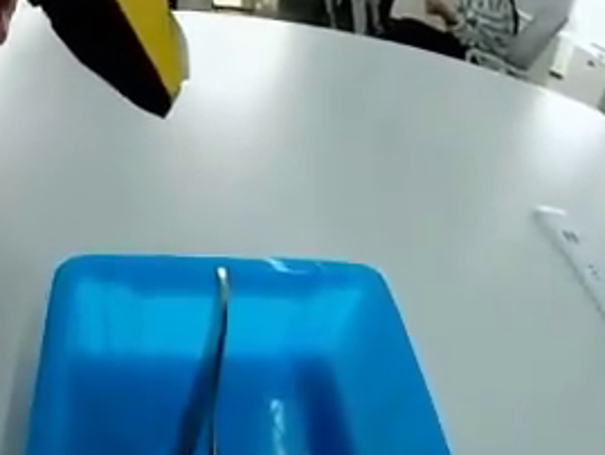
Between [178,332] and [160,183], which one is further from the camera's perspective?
[160,183]

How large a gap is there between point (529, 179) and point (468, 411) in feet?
1.024

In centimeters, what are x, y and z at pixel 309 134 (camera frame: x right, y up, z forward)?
(0.7, 7.6, 38.4)

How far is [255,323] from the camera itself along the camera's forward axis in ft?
0.604

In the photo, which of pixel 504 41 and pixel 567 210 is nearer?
pixel 567 210

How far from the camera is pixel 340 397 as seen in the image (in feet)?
0.608

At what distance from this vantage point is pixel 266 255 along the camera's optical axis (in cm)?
25.6

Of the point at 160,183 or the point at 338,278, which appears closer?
the point at 338,278

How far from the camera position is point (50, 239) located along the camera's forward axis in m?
0.224

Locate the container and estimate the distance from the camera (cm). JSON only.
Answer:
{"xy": [327, 402], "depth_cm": 18.7}

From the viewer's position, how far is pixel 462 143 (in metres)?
0.461

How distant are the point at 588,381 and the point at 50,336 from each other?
0.943 ft

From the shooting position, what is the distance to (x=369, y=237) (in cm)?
29.2

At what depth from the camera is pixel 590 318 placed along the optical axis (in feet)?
0.964

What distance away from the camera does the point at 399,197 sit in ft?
1.121

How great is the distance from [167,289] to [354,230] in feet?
0.506

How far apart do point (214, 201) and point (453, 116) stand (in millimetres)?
349

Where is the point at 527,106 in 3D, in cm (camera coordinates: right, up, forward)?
(36.0, 19.0, 67.4)
